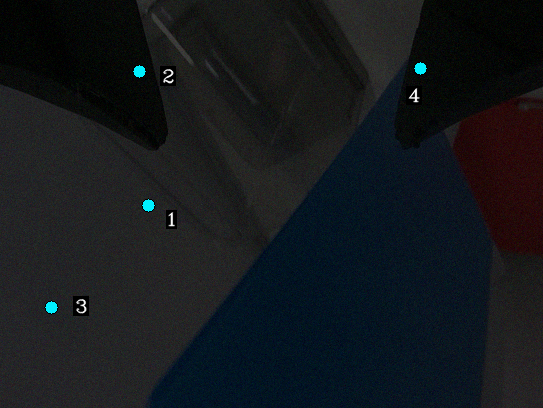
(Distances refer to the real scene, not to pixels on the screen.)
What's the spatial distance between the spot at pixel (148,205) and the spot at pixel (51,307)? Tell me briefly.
Around 24.0 cm.

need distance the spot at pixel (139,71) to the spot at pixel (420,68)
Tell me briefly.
Just about 9.0 cm.

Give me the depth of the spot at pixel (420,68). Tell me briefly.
The depth is 11.9 cm.

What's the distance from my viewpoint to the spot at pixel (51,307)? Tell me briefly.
It's about 53.8 cm away.

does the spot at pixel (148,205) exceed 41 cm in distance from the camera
yes

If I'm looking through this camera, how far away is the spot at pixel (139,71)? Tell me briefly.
I'd estimate 12.0 cm.

